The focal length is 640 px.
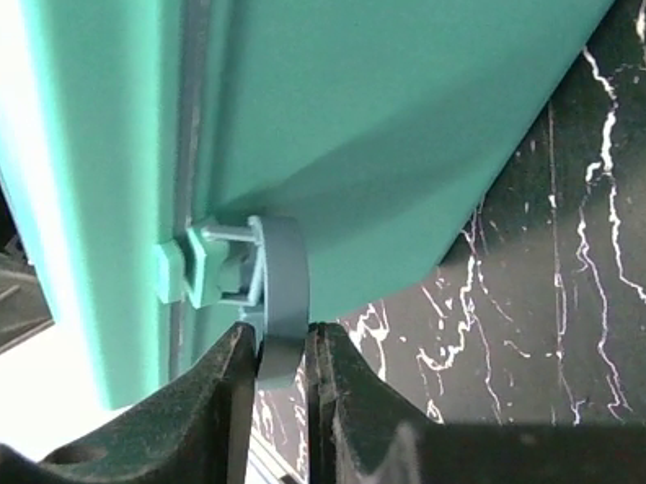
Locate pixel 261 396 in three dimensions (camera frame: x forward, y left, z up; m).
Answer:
(0.589, 0.057, -0.143)

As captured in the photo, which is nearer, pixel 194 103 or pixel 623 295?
pixel 194 103

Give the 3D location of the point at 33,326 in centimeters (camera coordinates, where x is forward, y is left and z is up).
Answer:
(27.9, 12.7, -3.7)

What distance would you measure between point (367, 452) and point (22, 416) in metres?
0.710

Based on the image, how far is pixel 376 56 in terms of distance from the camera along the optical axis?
0.136 metres

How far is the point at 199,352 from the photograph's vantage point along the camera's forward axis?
20.5 centimetres

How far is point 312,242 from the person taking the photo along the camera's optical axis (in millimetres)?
191

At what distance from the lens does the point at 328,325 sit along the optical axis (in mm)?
137

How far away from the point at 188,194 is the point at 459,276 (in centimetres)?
16.3

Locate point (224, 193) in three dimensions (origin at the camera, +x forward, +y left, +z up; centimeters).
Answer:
(14.6, 2.2, 1.1)

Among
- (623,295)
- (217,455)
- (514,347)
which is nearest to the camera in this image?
(217,455)

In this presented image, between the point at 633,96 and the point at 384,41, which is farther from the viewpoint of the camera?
the point at 633,96

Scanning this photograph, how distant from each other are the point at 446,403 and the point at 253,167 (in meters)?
0.210

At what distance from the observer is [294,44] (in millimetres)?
121

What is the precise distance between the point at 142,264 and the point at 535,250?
0.467 feet

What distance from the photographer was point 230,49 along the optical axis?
0.371ft

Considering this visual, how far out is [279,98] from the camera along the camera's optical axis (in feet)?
0.429

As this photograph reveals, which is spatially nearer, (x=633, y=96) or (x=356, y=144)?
(x=356, y=144)

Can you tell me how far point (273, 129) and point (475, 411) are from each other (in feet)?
0.669

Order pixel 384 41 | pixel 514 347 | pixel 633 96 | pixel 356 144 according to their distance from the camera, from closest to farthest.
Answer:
1. pixel 384 41
2. pixel 356 144
3. pixel 633 96
4. pixel 514 347

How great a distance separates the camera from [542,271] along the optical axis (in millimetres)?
231

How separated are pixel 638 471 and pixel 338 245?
17.2 centimetres

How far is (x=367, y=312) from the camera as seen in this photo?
357 millimetres
